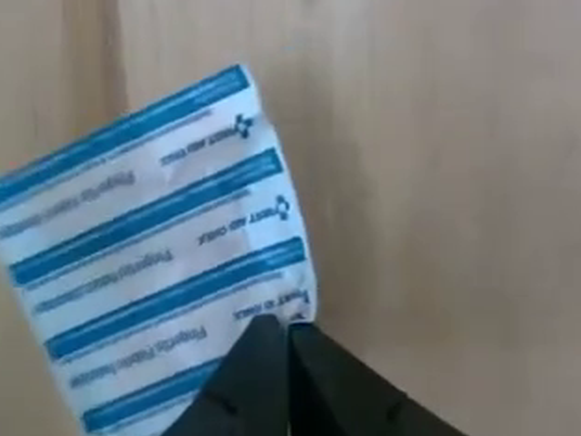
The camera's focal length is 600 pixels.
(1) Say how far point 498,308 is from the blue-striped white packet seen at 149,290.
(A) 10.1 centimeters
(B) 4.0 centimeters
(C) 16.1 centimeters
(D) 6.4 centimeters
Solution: (D) 6.4 centimeters
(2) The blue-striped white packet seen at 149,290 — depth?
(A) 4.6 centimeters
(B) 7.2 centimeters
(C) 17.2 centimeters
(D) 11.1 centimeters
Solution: (D) 11.1 centimeters
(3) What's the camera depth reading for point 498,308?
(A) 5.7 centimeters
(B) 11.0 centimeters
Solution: (B) 11.0 centimeters
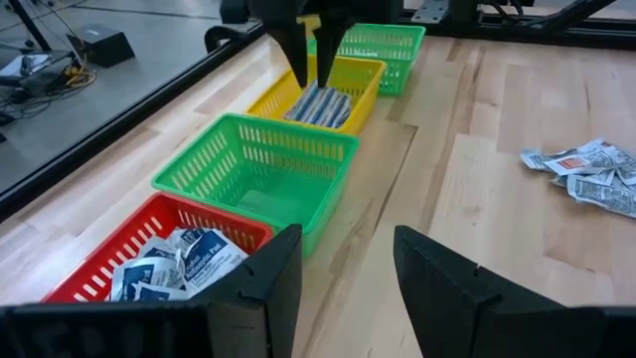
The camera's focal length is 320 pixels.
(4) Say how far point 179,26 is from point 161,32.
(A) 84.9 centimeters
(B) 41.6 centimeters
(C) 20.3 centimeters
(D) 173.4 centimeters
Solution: (C) 20.3 centimeters
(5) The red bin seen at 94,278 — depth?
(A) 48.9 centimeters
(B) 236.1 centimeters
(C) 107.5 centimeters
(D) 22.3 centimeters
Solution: (D) 22.3 centimeters
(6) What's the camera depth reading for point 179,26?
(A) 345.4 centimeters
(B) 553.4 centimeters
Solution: (A) 345.4 centimeters
